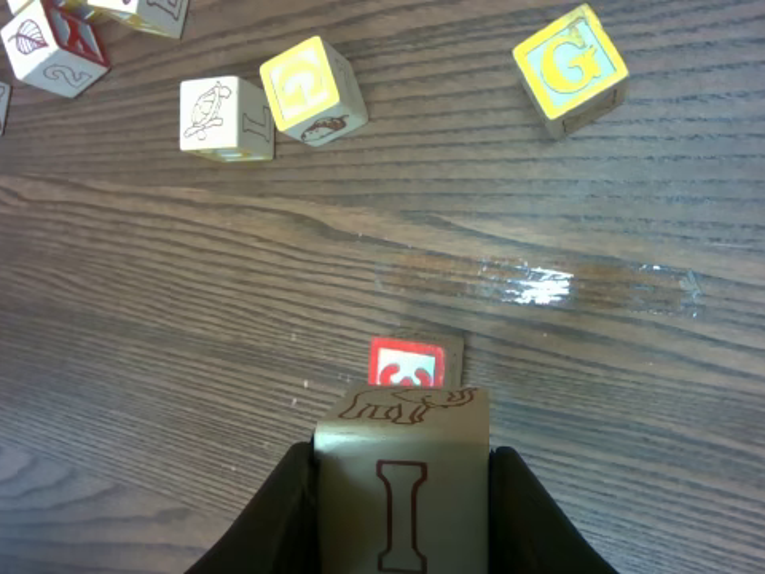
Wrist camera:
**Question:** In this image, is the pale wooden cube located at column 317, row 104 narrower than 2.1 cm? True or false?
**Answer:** false

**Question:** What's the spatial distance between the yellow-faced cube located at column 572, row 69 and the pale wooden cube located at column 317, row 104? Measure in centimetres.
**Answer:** 9.7 cm

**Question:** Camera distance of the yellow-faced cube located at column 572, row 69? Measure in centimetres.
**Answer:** 17.5 cm

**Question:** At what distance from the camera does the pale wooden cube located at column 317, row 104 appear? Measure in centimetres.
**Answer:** 20.5 cm

